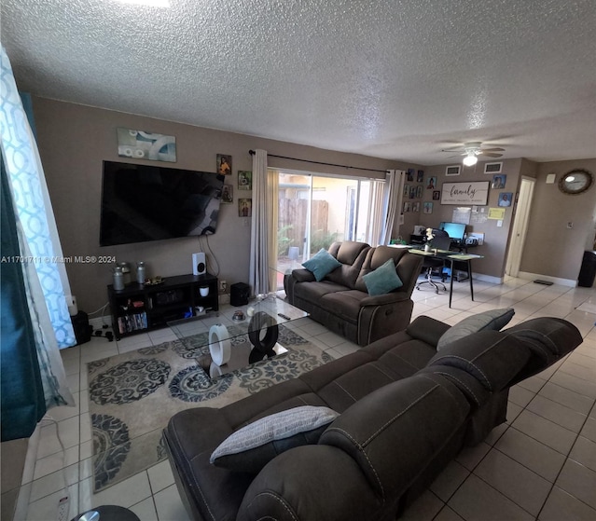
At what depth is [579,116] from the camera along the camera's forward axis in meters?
2.57

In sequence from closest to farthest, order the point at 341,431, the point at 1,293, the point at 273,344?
1. the point at 341,431
2. the point at 1,293
3. the point at 273,344

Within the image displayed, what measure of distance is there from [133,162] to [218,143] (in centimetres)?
106

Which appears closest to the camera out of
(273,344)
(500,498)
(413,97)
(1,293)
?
(1,293)

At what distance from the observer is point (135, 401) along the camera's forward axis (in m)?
2.06

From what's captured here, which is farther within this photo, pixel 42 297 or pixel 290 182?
pixel 290 182

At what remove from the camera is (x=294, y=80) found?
204 centimetres

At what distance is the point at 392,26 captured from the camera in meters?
1.37

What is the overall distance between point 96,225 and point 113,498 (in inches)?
101

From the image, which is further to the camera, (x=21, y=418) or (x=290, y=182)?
(x=290, y=182)

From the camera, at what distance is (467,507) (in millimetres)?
1385

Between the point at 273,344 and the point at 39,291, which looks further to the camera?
the point at 273,344

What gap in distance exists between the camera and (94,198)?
290cm

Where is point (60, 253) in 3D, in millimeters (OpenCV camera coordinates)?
(-2067, -64, 2361)

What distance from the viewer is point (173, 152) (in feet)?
10.8

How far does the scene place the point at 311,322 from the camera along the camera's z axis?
3487 millimetres

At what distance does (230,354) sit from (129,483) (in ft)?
3.97

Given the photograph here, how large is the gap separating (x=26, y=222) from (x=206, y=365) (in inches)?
69.1

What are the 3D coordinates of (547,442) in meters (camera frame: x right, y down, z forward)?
(1.66, 1.21, 1.80)

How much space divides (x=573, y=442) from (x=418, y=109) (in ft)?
9.32

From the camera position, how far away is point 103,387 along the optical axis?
2199 millimetres

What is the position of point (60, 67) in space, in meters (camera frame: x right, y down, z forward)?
(-1.70, -1.38, 1.94)

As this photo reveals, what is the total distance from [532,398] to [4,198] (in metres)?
3.64
